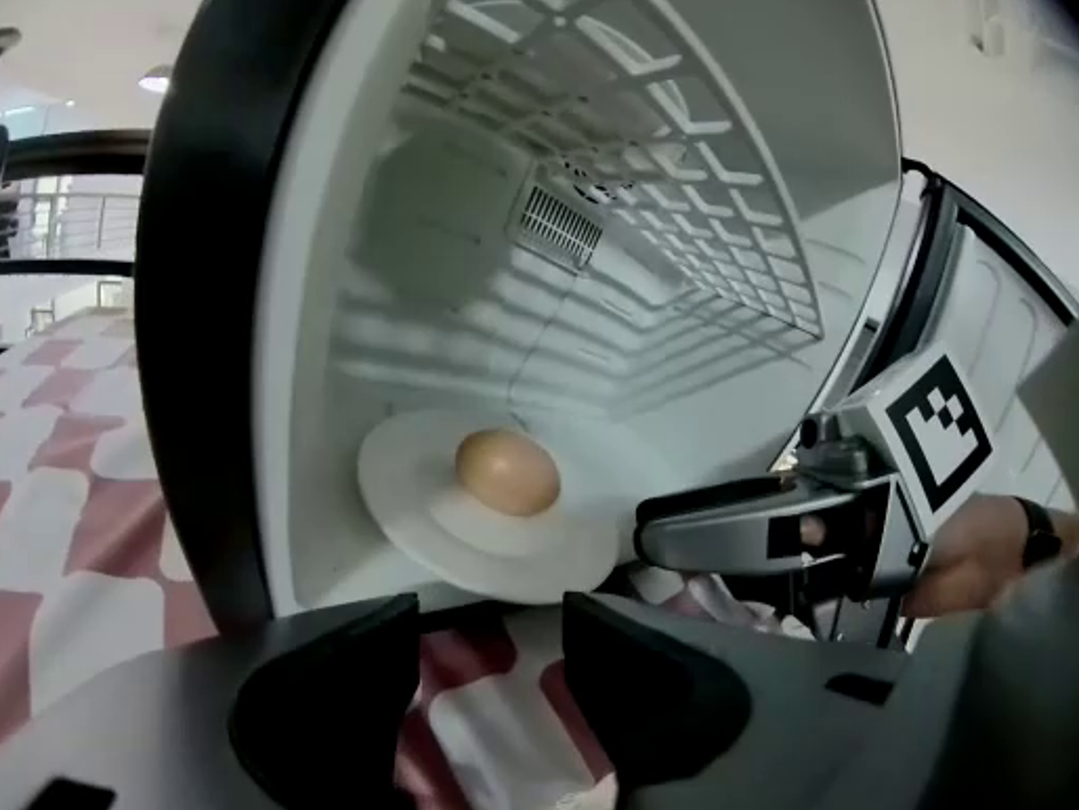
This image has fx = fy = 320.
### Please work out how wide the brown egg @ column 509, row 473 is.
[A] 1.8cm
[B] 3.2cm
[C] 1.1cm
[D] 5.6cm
D

